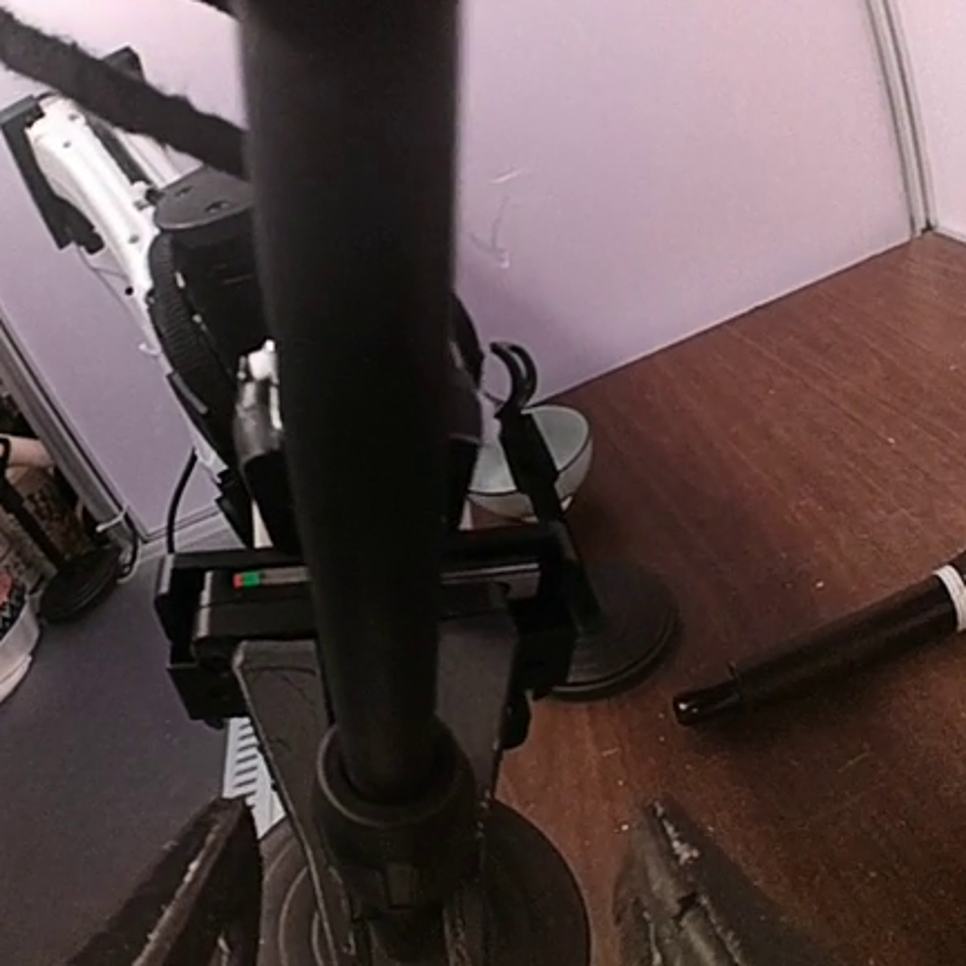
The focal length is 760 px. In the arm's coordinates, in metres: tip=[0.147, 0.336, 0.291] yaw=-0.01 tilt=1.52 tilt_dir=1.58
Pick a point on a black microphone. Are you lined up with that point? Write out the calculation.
Black microphone: at (862, 622)
Where the gripper would land, going straight down: (437, 834)
Error right in the picture ≈ 0.158 m
Error up in the picture ≈ 0.210 m
Picture right, in the arm's axes = (cos(yaw), sin(yaw)) = (cos(-0.01), sin(-0.01)) = (1.000, -0.010)
Picture up, in the arm's axes = (-sin(yaw), cos(yaw)) = (0.010, 1.000)
Move = error right × picture right + error up × picture up = 0.158 × (1.000, -0.010) + 0.210 × (0.010, 1.000) = (0.160, 0.208) m
Target = tip + move = (0.147, 0.336) + (0.160, 0.208) = (0.307, 0.544) m
Length of the move = √(0.160² + 0.208²) = 0.262 m
Lined up (within 0.02 m)? 0.262 ≥ 0.02, so no
